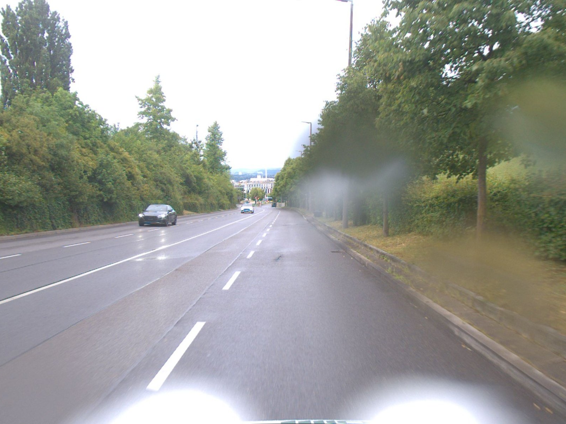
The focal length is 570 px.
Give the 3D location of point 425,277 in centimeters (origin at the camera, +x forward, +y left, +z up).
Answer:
(1071, -268, -118)

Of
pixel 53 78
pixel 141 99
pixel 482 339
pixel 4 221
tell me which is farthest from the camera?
pixel 53 78

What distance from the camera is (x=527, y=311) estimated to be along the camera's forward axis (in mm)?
6420

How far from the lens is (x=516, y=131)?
9.52 meters

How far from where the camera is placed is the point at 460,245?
44.2 ft

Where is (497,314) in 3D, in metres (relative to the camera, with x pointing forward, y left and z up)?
(7.05, -2.67, -1.22)

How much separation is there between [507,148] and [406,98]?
2925 mm

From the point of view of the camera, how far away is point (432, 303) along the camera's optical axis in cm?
841

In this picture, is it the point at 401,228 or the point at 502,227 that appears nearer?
the point at 502,227

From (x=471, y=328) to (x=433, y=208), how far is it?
10.1m

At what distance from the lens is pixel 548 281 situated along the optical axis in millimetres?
7775

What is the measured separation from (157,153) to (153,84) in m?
12.8

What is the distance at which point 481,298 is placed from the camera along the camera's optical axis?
25.2ft

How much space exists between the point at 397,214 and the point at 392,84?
10862mm

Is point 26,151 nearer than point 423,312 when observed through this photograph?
No

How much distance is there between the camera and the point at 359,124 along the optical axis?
19931 millimetres

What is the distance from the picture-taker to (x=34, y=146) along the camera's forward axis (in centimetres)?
2500

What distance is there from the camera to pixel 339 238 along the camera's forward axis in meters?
24.6

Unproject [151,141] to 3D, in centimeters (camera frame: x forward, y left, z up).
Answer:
(6240, 1433, 726)

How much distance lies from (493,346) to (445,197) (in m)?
9.16

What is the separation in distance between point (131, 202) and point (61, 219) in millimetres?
13148

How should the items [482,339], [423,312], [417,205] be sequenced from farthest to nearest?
[417,205] > [423,312] > [482,339]

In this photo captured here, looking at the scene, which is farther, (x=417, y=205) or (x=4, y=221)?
(x=4, y=221)
